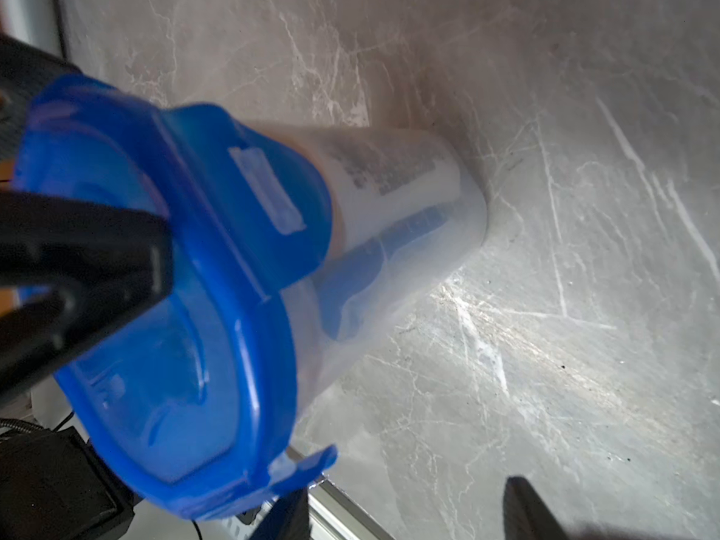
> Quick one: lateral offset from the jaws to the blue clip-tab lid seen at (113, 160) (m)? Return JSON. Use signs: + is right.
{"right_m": -0.050}
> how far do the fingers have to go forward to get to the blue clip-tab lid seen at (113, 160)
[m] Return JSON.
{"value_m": 0.006}
